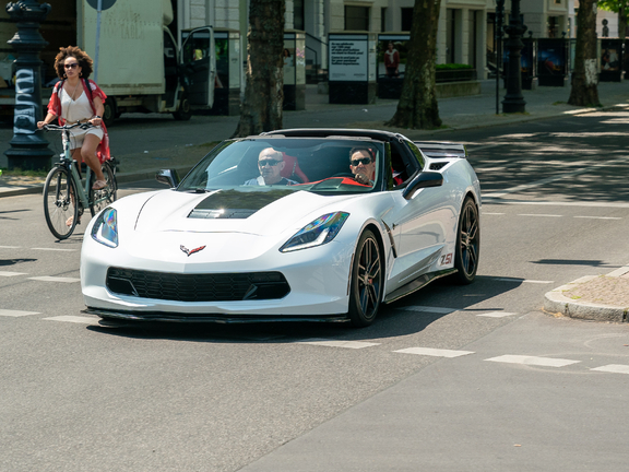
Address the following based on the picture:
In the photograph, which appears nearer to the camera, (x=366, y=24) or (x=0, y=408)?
(x=0, y=408)

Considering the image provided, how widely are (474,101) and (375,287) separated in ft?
118

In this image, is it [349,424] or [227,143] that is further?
[227,143]

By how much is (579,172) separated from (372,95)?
1948 centimetres

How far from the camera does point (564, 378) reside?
5.81m

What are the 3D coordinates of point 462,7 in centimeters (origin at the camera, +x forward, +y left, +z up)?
(6214, -836, 1292)

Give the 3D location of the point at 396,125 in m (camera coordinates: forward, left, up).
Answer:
(28.79, -2.16, 2.90)

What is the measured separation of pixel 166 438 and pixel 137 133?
21.4 m

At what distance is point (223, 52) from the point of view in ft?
103

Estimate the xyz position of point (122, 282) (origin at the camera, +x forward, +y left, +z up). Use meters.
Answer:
(6.83, 1.19, -0.29)

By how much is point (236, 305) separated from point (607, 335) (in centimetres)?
232

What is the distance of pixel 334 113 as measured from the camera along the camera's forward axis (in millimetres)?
33319

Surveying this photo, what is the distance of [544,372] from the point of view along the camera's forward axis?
596 cm

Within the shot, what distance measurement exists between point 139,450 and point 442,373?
6.49 feet

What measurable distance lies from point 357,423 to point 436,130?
23.9m

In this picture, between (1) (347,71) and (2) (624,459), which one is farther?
(1) (347,71)

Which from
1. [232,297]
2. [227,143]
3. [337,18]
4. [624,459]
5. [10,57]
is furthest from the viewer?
[337,18]

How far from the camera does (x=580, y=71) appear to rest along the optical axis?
40.3 metres

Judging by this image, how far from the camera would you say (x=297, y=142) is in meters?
7.99

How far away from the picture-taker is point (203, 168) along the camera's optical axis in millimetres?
8087

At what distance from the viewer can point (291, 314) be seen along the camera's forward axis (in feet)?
22.0

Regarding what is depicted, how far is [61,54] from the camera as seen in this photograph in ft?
38.1

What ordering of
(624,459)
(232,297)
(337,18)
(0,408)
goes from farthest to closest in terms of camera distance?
(337,18), (232,297), (0,408), (624,459)
